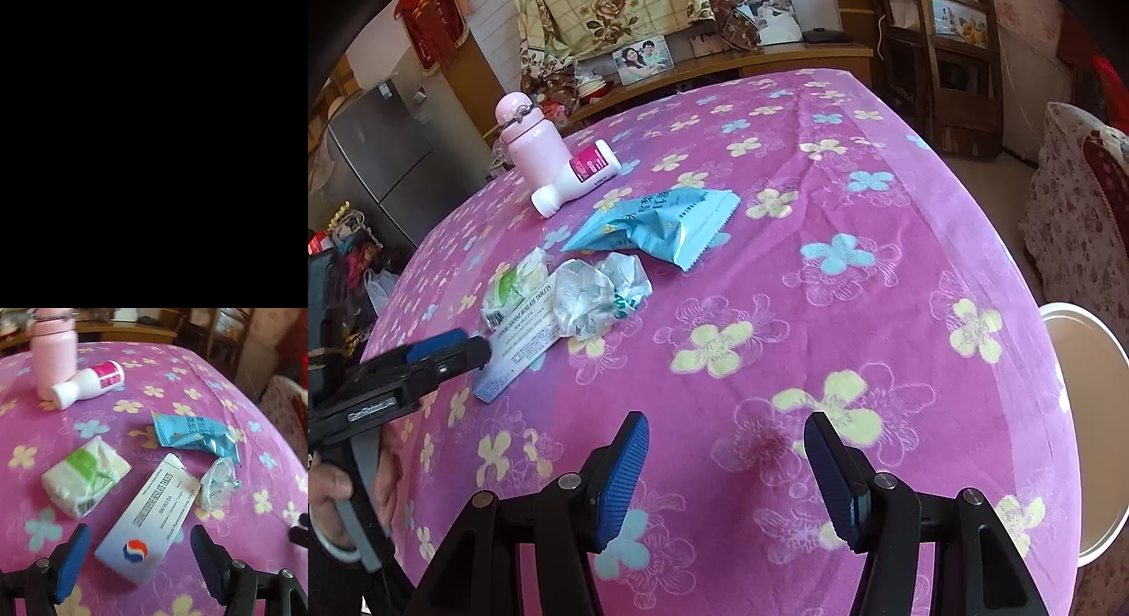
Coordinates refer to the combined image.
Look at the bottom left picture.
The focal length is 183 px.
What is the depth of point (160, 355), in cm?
43.3
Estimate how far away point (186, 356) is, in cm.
47.8
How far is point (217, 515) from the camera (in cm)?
17.9
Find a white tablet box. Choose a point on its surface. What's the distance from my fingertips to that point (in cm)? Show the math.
Where the fingertips would meet: pixel (140, 531), depth ~ 13.1 cm
White tablet box: pixel (142, 524), depth ~ 14.0 cm
Ahead = object depth - fingertip depth = 14.0 - 13.1 = 0.9 cm
Right of the fingertips ~ 0.2 cm
Down from the fingertips ~ -0.3 cm
Distance = sqrt(ahead**2 + right**2 + down**2) = sqrt(0.9**2 + 0.2**2 + (-0.3)**2) = 1.0 cm
